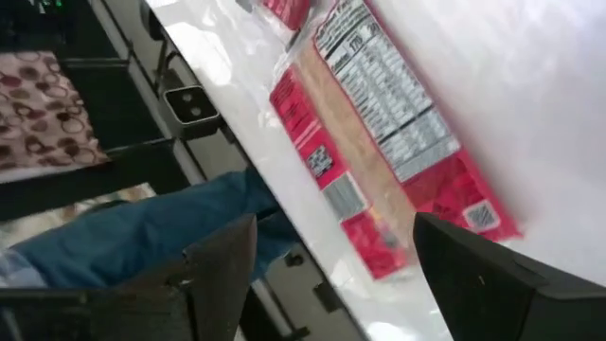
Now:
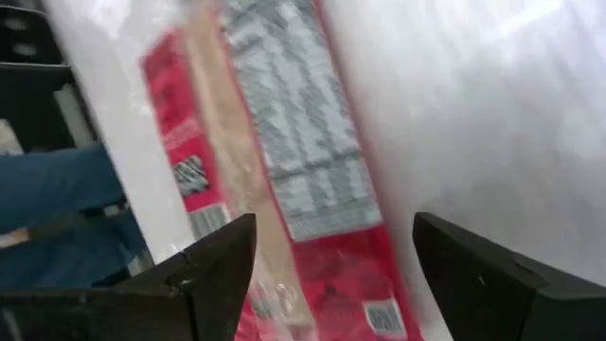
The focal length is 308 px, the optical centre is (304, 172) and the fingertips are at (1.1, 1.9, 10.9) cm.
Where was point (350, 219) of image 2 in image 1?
[438, 152]
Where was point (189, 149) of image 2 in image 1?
[315, 142]
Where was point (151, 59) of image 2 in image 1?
[277, 92]
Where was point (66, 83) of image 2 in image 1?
[218, 127]
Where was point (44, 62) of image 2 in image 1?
[206, 117]
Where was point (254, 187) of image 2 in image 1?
[367, 153]
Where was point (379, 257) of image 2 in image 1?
[465, 172]
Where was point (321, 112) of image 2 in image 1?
[401, 88]
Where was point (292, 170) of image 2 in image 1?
[390, 133]
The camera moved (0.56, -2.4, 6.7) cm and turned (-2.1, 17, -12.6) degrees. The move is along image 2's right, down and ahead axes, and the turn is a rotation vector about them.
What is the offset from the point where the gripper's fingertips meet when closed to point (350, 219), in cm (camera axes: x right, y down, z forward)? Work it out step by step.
In image 1: (438, 152)
Lens distortion: small
Without the rotation = (438, 152) rotated by (2.1, -17, 12.6) degrees = (342, 161)
Parallax in y = 161 - 219 = -58 px
Pixels from centre = 161 - 172 = -11 px
Depth = (focal length · move down - pixels from centre · move ahead) / parallax = (308 · (-2.4) - (-11) · 6.7) / (-58) = (-739.2 - (-73.7)) / (-58) = -665.5 / (-58) = 11.5 cm
Right of the camera = (x - centre x) · depth / focal length = (350 - 304) · 11.5 / 308 = 1.7 cm
Down from the camera = (y - centre y) · depth / focal length = (219 - 172) · 11.5 / 308 = 1.8 cm
Offset = (right, down, depth) - fingertips = (1.7, 1.8, 11.5) - (1.1, 1.9, 10.9) = (0.6, -0.1, 0.6) cm
Between the fingers? maybe
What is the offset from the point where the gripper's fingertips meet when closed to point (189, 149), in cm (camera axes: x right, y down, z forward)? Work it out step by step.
In image 1: (315, 142)
Lens distortion: small
Without the rotation = (315, 142) rotated by (2.1, -17, 12.6) degrees = (230, 122)
Parallax in x = 230 - 189 = 41 px
Pixels from centre = 230 - 304 = -74 px
Depth = (focal length · move right - pixels from centre · move ahead) / parallax = (308 · 0.56 - (-74) · 6.7) / 41 = (172.48 - (-495.8)) / 41 = 668.28 / 41 = 16.3 cm
Right of the camera = (x - centre x) · depth / focal length = (189 - 304) · 16.3 / 308 = -6.1 cm
Down from the camera = (y - centre y) · depth / focal length = (149 - 172) · 16.3 / 308 = -1.2 cm
Offset = (right, down, depth) - fingertips = (-6.1, -1.2, 16.3) - (1.1, 1.9, 10.9) = (-7.2, -3.1, 5.4) cm
Between the fingers? no
